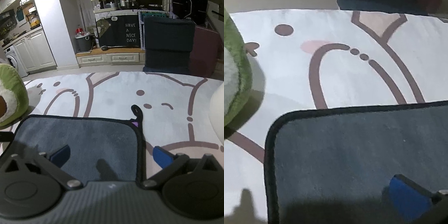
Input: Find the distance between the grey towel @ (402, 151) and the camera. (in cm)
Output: 23.4 cm
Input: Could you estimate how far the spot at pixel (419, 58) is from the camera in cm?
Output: 33.3 cm
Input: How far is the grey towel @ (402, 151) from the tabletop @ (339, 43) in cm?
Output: 15.9 cm
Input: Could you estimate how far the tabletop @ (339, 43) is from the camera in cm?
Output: 32.0 cm
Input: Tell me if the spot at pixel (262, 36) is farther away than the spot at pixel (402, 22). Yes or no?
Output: no
